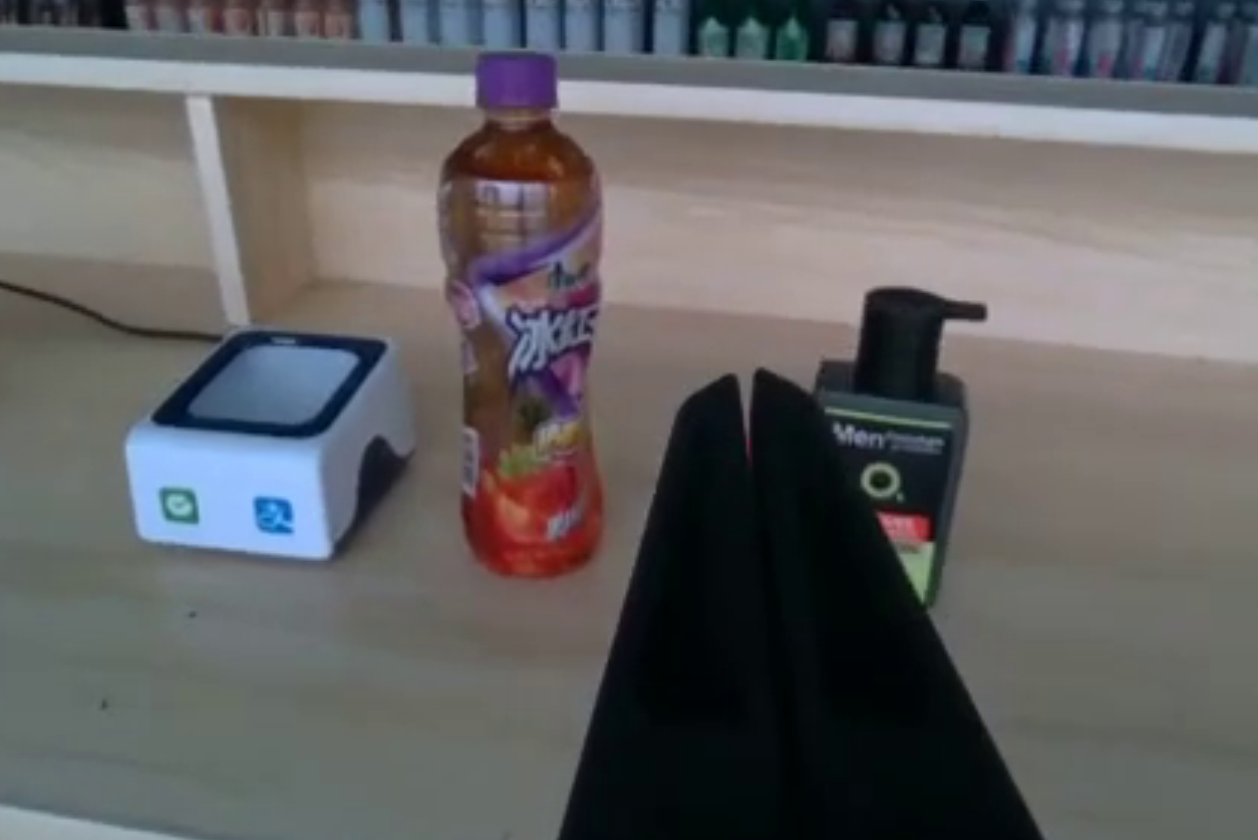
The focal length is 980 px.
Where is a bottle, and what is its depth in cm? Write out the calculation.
Pixel: (516, 176)
Opposite edges: (519, 52), (524, 573)
Size in the image = sqrt((524 - 519)^2 + (573 - 52)^2) = 521 px
True size ≈ 20.2 cm
Depth = focal length * true size / size in the image = 980 * 20.2 / 521 = 38.0 cm
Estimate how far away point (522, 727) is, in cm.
33.8
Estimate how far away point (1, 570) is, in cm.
41.5
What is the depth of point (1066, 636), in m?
0.39
